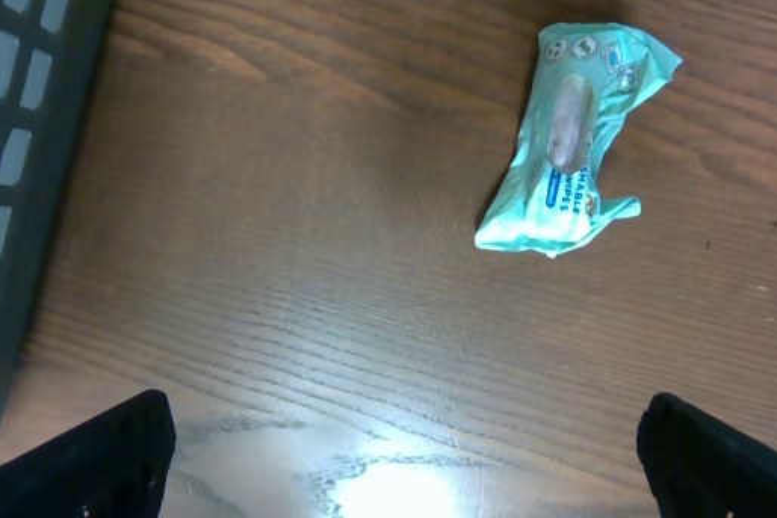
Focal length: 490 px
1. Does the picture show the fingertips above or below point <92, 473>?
above
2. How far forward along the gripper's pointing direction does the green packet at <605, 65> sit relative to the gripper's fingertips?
16.6 centimetres
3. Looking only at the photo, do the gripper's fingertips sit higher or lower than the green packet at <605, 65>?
lower
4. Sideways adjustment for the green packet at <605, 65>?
right: 9.3 centimetres
